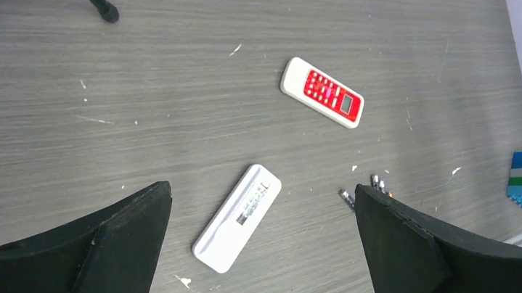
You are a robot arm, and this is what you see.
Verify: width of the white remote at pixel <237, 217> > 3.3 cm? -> Yes.
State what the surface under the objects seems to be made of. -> It seems to be made of wood or a wood-look laminate.
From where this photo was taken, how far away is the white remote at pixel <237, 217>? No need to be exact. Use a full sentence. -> The camera sees the white remote at pixel <237, 217> at a depth of 37 cm.
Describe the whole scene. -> Two dark gripper fingers reach in over a grey, wood-look surface with small pale scraps on it. A white remote-like device with a red face lies in the upper right, and a white oblong object with a dark patch lies near the middle. A few small stick-like pieces are near the right finger, and a blue and green object is cut off at the right edge.
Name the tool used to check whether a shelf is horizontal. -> A spirit level
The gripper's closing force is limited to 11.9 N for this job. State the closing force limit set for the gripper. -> The closing force limit is 11.9 N.
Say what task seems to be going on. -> Possibly picking up small objects
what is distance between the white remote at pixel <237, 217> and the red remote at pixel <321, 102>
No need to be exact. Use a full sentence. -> As the crow flies, the white remote at pixel <237, 217> to the red remote at pixel <321, 102> is 20 cm.
